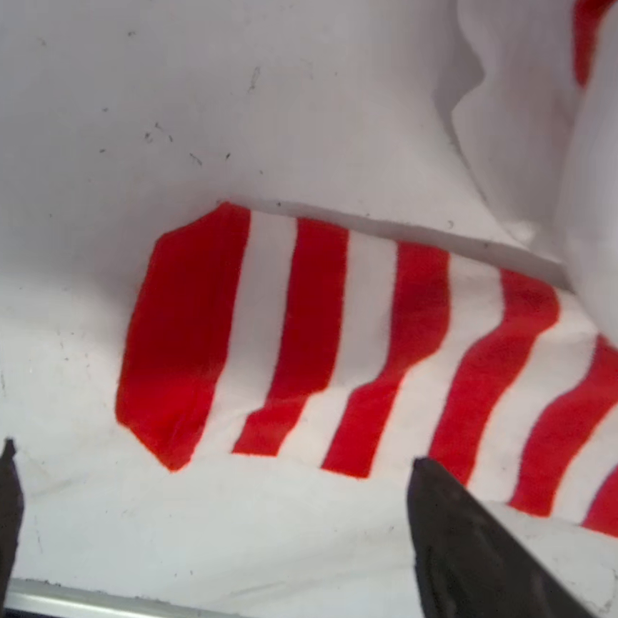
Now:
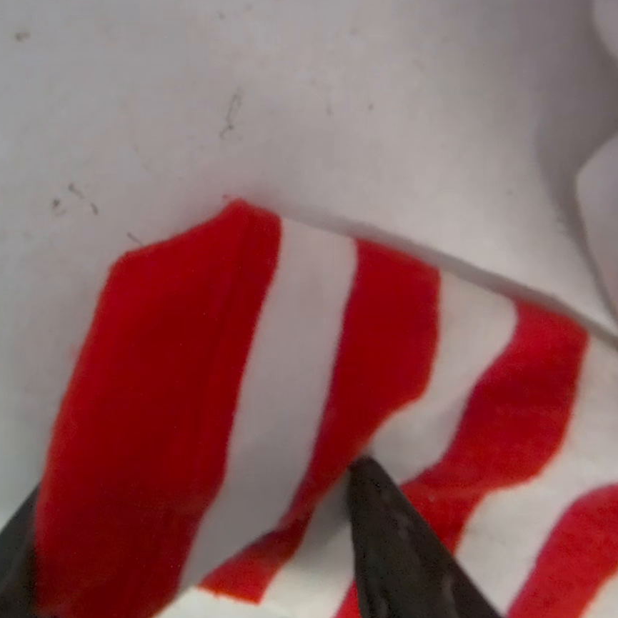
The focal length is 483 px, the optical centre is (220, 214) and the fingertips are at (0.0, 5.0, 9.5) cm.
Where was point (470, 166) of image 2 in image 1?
[395, 110]
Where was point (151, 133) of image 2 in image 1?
[205, 92]
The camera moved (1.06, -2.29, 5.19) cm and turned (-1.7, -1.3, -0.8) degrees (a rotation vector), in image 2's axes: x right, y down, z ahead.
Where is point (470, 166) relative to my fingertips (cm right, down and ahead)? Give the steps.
In image 1: (395, 110)
Lens distortion: small, but non-square pixels can throw off triangulation
Depth by eye ~ 7.9 cm
Right of the camera = (x - centre x) * depth / focal length = (470 - 220) * 7.9 / 483 = 4.1 cm
Down from the camera = (y - centre y) * depth / focal length = (166 - 214) * 7.9 / 483 = -0.8 cm
From the fingertips = (right, down, depth) - fingertips = (4.1, -0.8, 7.9) - (0.0, 5.0, 9.5) = (4.1, -5.8, -1.6) cm
Between the fingers? no
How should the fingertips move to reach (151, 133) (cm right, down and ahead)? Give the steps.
In image 1: (205, 92)
Lens distortion: small
With the camera's turn undone = (205, 92) rotated by (1.7, 1.3, 0.8) degrees = (218, 77)
Shift in x = 218 - 151 = 67 px
Pixels from centre = 218 - 220 = -2 px
Depth = (focal length * move right - pixels from centre * move ahead) / shift = (483 * 1.06 - (-2) * 5.19) / 67 = (511.98 - (-10.38)) / 67 = 522.36 / 67 = 7.8 cm
Right of the camera = (x - centre x) * depth / focal length = (151 - 220) * 7.8 / 483 = -1.1 cm
Down from the camera = (y - centre y) * depth / focal length = (133 - 214) * 7.8 / 483 = -1.3 cm
From the fingertips = (right, down, depth) - fingertips = (-1.1, -1.3, 7.8) - (0.0, 5.0, 9.5) = (-1.1, -6.3, -1.7) cm
Between the fingers? no
